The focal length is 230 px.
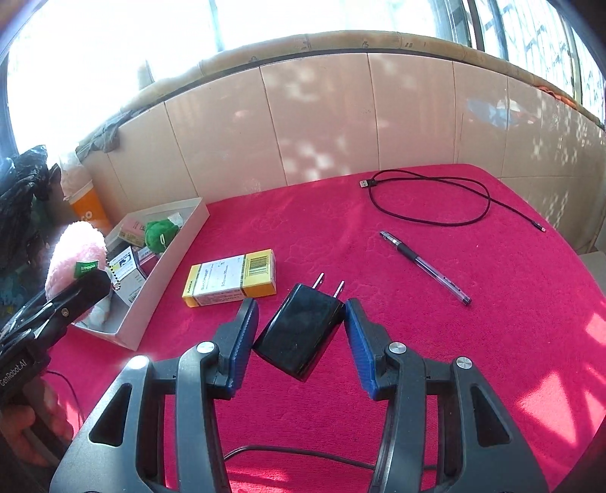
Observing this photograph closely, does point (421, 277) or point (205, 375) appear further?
point (421, 277)

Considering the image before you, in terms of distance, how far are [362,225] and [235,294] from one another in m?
0.195

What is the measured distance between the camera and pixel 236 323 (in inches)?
3.69

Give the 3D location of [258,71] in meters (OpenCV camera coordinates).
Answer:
(-0.075, -0.314, 0.324)

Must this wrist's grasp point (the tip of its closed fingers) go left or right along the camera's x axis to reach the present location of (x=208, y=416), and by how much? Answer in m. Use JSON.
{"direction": "left", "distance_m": 0.026}

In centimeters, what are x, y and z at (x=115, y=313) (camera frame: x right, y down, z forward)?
(-28.9, 10.4, 26.8)

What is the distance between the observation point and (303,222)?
355mm

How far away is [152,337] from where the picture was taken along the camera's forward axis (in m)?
0.235

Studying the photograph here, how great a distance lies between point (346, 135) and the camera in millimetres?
409

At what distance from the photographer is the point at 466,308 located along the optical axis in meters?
0.188

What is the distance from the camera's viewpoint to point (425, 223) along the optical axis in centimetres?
29.7

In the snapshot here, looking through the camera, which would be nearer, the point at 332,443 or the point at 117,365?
the point at 332,443

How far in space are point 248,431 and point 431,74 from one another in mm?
612

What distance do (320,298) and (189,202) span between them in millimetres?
409

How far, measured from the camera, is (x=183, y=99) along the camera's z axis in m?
0.339

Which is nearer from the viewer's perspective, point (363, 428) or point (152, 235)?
point (363, 428)

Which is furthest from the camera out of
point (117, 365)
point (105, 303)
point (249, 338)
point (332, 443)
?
point (105, 303)

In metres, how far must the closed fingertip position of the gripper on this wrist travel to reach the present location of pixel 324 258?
0.164

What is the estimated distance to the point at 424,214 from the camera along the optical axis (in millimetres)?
314

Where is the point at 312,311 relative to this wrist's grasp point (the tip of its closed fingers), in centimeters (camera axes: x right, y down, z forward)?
(0.5, -0.6, -2.2)

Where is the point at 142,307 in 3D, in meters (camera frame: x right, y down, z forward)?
(-0.206, 0.079, 0.247)

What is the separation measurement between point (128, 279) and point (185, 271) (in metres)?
0.091

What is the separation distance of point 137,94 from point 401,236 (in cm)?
58.8

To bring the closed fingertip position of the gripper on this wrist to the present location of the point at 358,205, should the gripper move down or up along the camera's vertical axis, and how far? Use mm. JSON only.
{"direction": "up", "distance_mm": 103}

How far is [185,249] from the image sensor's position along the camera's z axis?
1.162 ft

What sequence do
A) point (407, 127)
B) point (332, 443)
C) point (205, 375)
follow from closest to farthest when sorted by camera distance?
point (205, 375)
point (332, 443)
point (407, 127)

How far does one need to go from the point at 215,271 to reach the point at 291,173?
0.269 metres
